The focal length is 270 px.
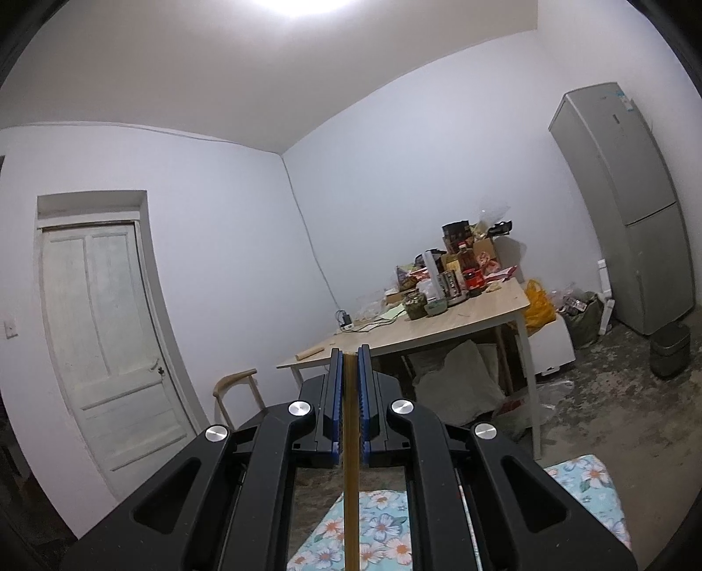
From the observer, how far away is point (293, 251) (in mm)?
2499

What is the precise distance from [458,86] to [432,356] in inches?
89.50

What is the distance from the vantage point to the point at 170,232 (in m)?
1.497

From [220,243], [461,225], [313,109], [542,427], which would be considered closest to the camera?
[542,427]

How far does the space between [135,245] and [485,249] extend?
2411 mm

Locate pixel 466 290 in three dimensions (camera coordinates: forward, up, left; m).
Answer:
(1.283, -0.001, -0.603)

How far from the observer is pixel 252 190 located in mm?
2278

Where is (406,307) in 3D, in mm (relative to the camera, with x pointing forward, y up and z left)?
(1315, -85, -289)

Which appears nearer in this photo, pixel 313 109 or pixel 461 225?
pixel 461 225

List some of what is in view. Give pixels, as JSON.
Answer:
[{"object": "wooden chopstick", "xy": [349, 465]}, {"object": "white door", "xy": [109, 338]}]

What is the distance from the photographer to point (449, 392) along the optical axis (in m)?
1.339

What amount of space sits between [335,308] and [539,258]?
6.411 ft

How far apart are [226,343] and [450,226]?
1.679 meters

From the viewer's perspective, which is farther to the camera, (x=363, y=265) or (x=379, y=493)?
(x=363, y=265)

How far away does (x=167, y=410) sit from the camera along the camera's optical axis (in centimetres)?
133.6

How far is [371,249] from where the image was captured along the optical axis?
242.5 cm

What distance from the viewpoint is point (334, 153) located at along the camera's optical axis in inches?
97.22

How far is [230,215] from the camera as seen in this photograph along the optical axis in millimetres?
1988
